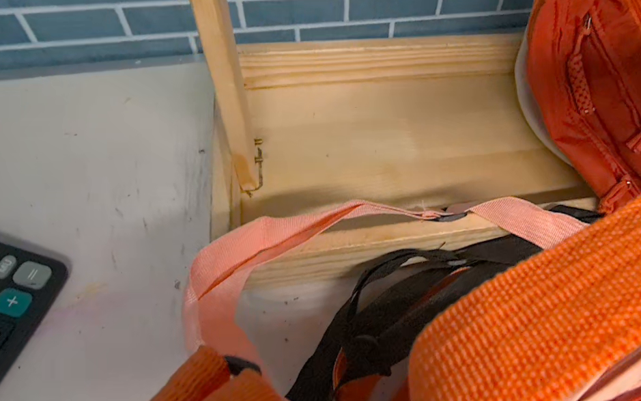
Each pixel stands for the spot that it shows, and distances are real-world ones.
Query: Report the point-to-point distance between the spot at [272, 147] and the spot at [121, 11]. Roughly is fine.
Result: 222 millimeters
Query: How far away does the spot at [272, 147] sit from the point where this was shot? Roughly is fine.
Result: 469 millimeters
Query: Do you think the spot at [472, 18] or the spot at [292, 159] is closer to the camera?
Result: the spot at [292, 159]
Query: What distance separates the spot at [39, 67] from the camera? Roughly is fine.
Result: 576 millimeters
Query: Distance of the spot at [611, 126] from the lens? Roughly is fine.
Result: 383 millimeters
